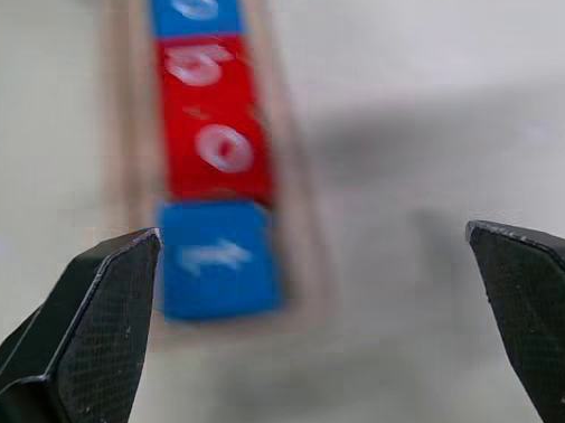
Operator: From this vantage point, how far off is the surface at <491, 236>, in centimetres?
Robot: 10
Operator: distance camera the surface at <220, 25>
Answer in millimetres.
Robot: 155
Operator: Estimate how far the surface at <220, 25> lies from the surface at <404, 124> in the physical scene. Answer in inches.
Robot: 3
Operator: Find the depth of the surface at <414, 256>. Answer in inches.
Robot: 6
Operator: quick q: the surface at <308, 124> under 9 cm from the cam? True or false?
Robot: False.
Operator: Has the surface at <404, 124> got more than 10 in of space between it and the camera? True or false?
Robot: False.
